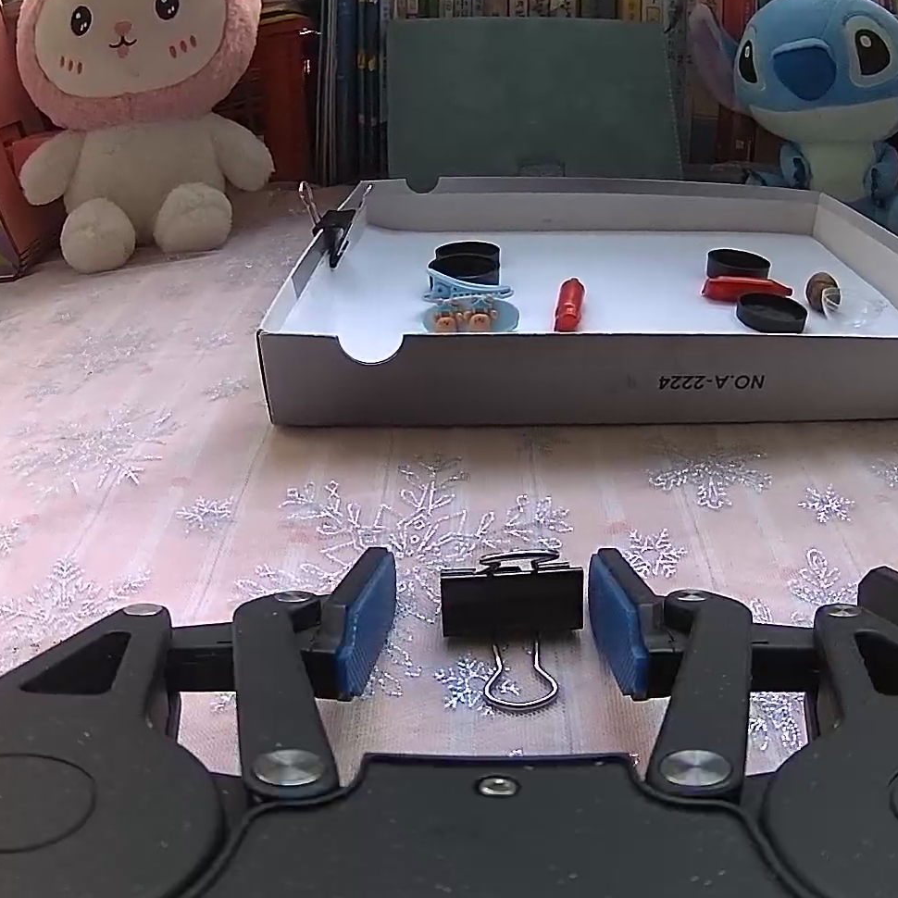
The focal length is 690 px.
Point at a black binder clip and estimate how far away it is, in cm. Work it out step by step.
Location: (518, 595)
Opposite edges: (442, 631), (575, 631)
Size in the image = 575 − 442 = 133 px
Actual size ≈ 3.1 cm
Distance = focal length × actual size ÷ size in the image = 690 × 3.1 ÷ 133 = 16.1 cm
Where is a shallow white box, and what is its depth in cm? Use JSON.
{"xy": [349, 354], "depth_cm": 21.4}
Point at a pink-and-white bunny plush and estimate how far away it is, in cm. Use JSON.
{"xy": [138, 27], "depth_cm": 32.8}
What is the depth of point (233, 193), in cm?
47.7
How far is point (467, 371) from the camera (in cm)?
21.9
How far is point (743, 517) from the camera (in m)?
0.193
